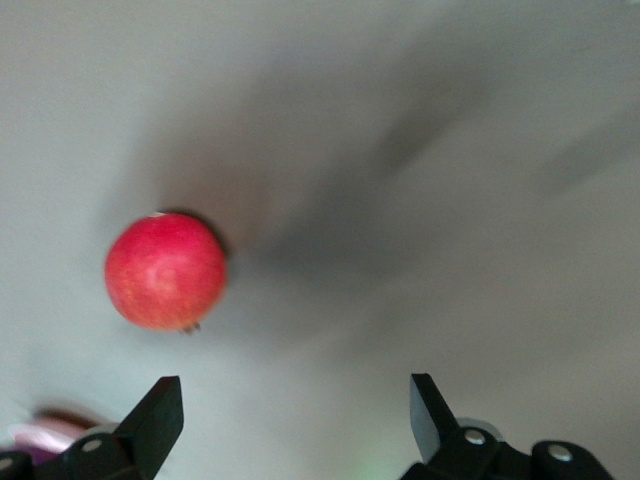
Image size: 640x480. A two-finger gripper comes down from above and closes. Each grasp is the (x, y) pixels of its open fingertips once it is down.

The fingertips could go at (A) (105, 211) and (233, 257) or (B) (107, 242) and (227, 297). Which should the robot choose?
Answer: B

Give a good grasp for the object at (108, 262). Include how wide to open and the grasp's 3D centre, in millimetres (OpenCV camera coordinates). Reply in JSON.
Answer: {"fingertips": [[114, 226], [223, 308]], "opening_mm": 90, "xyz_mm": [-103, 19, 263]}

